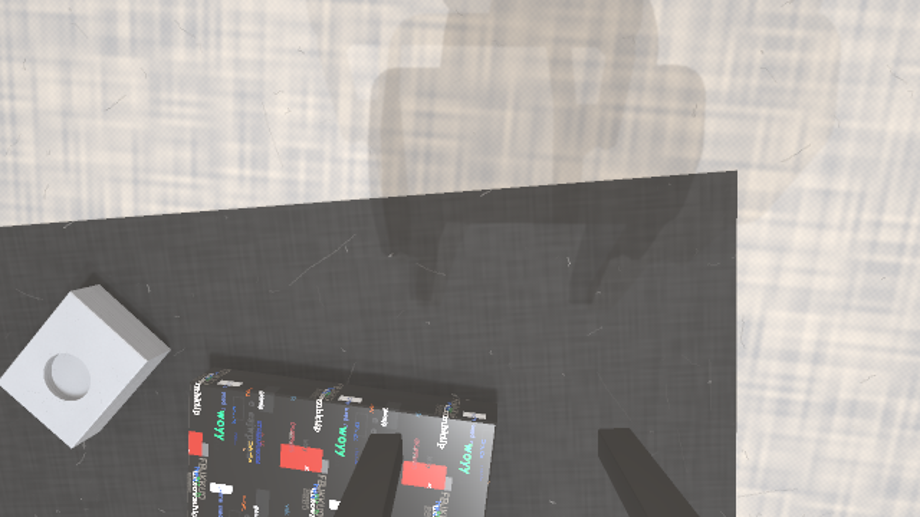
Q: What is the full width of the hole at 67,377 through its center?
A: ~23 mm
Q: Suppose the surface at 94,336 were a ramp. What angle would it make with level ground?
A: ~0 deg
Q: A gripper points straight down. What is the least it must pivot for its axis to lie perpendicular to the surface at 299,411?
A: ~0 deg
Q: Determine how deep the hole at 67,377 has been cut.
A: ~4 mm
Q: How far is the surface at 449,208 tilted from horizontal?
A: ~0 deg
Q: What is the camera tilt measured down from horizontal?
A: ~81 deg
